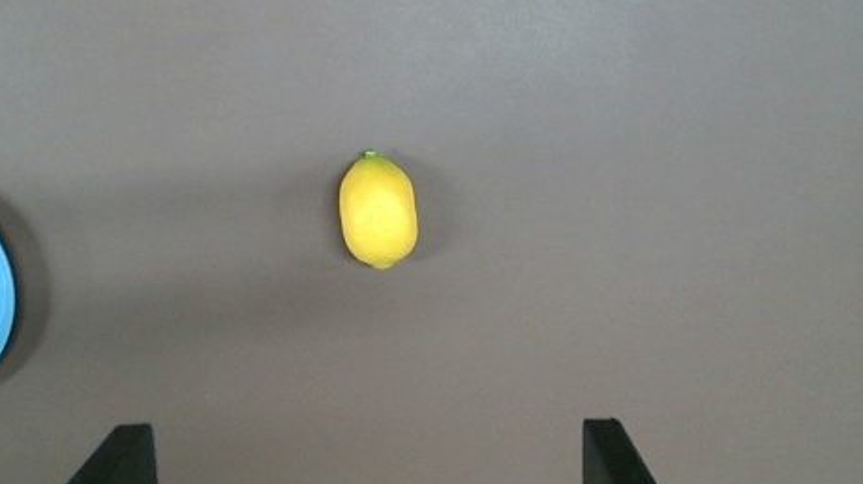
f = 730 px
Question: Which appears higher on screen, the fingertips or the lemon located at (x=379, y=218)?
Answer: the lemon located at (x=379, y=218)

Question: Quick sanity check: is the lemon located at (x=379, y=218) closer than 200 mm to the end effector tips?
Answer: no

